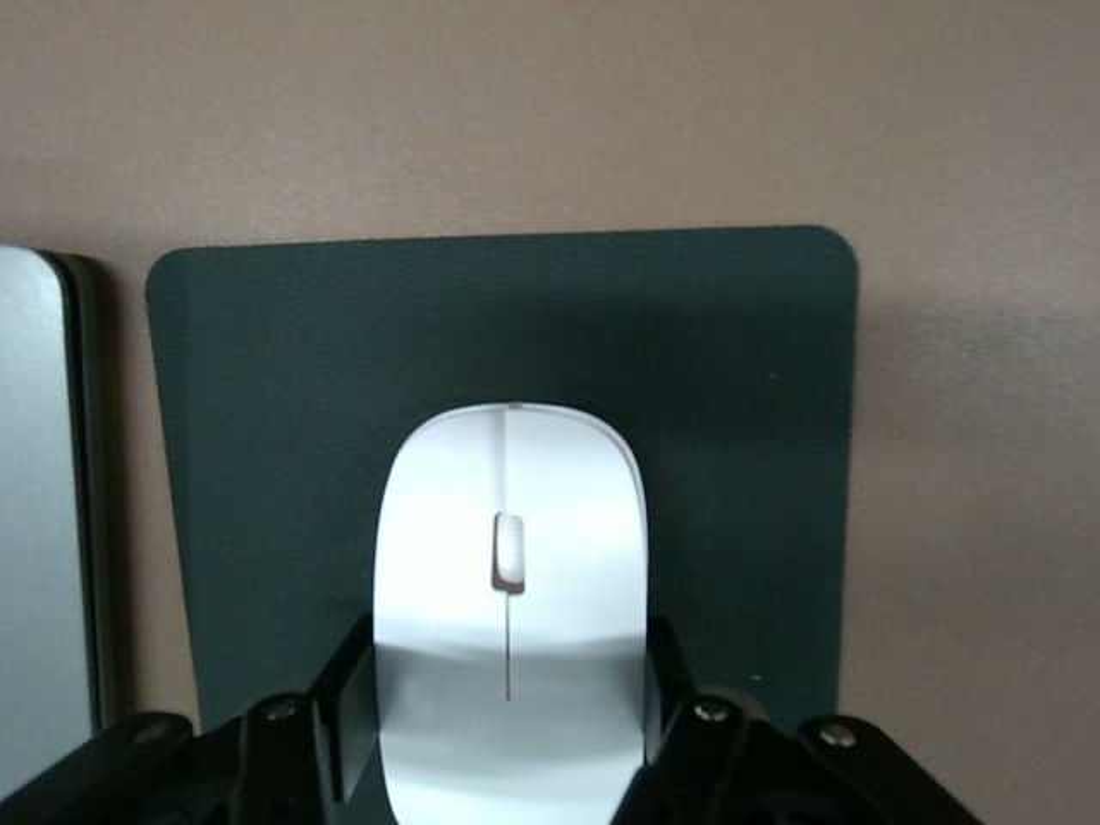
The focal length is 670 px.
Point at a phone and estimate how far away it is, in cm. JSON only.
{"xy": [55, 635], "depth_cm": 15.7}
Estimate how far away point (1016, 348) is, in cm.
14.7
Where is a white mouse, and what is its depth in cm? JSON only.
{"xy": [513, 554], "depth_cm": 13.6}
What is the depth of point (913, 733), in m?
0.16
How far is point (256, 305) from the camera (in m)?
0.15
